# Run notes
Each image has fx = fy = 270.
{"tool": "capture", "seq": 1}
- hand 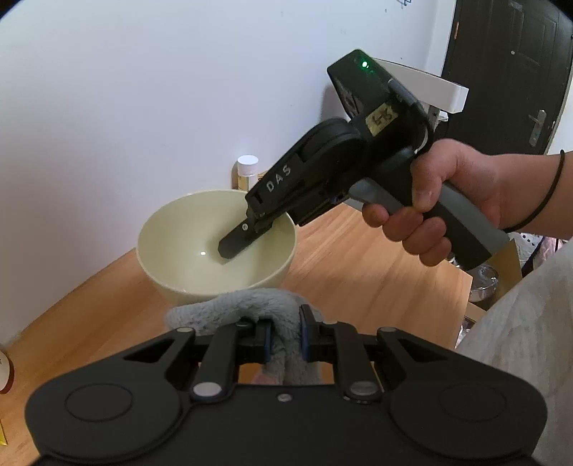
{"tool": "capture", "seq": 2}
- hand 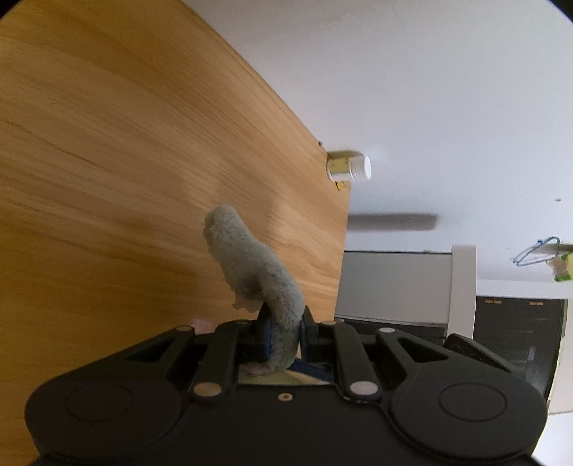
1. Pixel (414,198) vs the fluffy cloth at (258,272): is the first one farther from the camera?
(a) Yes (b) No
(a)
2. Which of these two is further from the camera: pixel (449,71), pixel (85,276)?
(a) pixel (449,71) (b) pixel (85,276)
(a)
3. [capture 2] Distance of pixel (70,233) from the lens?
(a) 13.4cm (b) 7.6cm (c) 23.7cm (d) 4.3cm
(a)
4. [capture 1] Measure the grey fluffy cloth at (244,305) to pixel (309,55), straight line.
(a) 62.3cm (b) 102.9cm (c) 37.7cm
(a)
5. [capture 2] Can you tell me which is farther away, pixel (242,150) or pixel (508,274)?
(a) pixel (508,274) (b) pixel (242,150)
(a)
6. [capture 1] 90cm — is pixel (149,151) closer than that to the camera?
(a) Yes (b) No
(a)
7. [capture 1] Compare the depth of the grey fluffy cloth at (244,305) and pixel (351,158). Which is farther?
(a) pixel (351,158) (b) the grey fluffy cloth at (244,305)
(a)
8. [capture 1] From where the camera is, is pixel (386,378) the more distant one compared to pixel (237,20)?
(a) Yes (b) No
(b)
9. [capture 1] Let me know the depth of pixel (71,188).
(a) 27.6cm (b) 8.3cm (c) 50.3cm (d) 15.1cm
(a)
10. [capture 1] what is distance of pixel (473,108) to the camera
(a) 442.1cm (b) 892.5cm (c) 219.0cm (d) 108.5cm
(d)
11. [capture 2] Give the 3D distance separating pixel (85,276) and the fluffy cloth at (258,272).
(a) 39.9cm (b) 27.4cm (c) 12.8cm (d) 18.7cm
(c)
